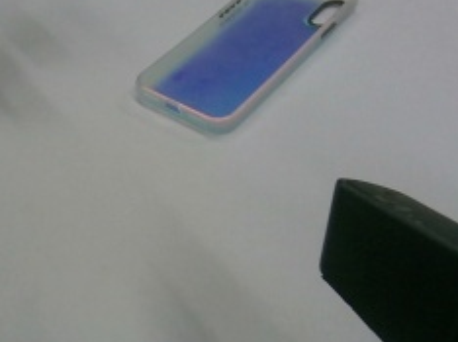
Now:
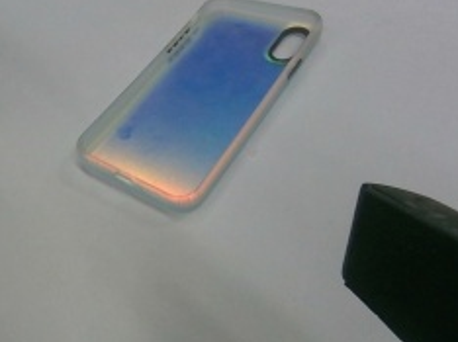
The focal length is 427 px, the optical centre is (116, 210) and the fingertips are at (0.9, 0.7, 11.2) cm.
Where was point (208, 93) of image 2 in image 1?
[250, 49]
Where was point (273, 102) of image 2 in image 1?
[305, 57]
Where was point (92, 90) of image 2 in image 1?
[153, 44]
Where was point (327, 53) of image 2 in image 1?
[360, 21]
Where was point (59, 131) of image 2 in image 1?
[122, 73]
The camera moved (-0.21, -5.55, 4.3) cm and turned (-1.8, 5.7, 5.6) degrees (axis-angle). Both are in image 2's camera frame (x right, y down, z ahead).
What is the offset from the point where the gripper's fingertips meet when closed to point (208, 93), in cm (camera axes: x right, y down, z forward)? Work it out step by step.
Same point in image 1: (250, 49)
Lens distortion: small
Corrected for the turn = (250, 49) rotated by (1.8, -5.7, -5.6) degrees = (189, 27)
Disparity in y = 27 - 93 = -66 px
Pixels from centre = 27 - 210 = -183 px
Depth = (focal length * move down - pixels from centre * move ahead) / disparity = (427 * (-5.55) - (-183) * 4.3) / (-66) = (-2369.85 - (-786.9)) / (-66) = -1582.95 / (-66) = 24.0 cm
Right of the camera = (x - centre x) * depth / focal length = (208 - 116) * 24.0 / 427 = 5.2 cm
Down from the camera = (y - centre y) * depth / focal length = (93 - 210) * 24.0 / 427 = -6.6 cm
Offset = (right, down, depth) - fingertips = (5.2, -6.6, 24.0) - (0.9, 0.7, 11.2) = (4.3, -7.3, 12.8) cm
Would closing now pinch that exact spot? no
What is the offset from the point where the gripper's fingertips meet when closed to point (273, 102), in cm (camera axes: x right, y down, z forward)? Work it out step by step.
Same point in image 1: (305, 57)
Lens distortion: small
Corrected for the turn = (305, 57) rotated by (1.8, -5.7, -5.6) degrees = (242, 32)
Disparity in y = 32 - 102 = -70 px
Pixels from centre = 32 - 210 = -178 px
Depth = (focal length * move down - pixels from centre * move ahead) / disparity = (427 * (-5.55) - (-178) * 4.3) / (-70) = (-2369.85 - (-765.4)) / (-70) = -1604.45 / (-70) = 22.9 cm
Right of the camera = (x - centre x) * depth / focal length = (273 - 116) * 22.9 / 427 = 8.4 cm
Down from the camera = (y - centre y) * depth / focal length = (102 - 210) * 22.9 / 427 = -5.8 cm
Offset = (right, down, depth) - fingertips = (8.4, -5.8, 22.9) - (0.9, 0.7, 11.2) = (7.5, -6.5, 11.7) cm
Would closing now pinch that exact spot? no
